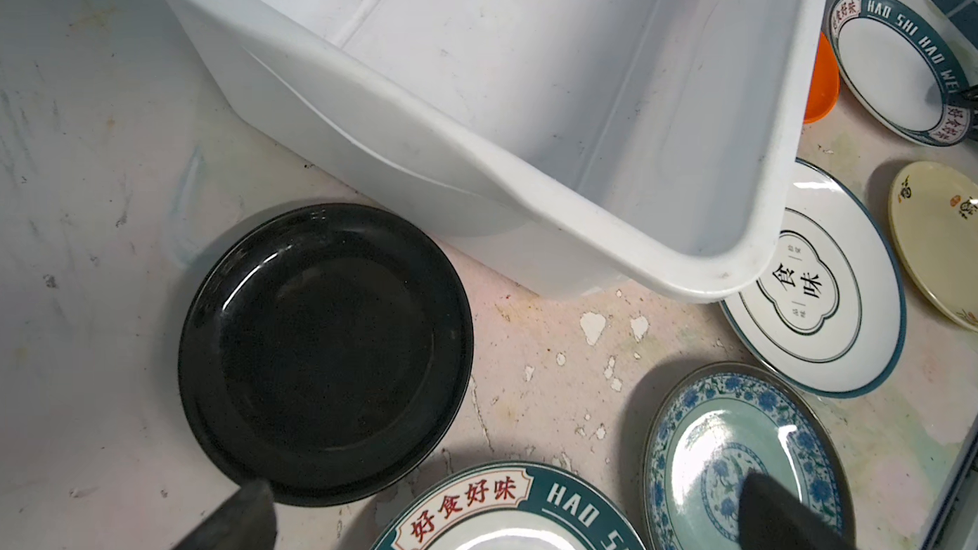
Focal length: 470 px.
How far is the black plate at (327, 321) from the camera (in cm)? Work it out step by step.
Actual size ≈ 14.9 cm
Opposite edges: (196, 295), (457, 411)
Apparent size = √((457 - 196)² + (411 - 295)²) = 286 px
Depth = focal length · actual size / apparent size = 470 · 14.9 / 286 = 24.5 cm
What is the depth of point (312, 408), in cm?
25.1
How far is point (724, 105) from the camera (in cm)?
27.1
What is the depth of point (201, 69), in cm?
30.6
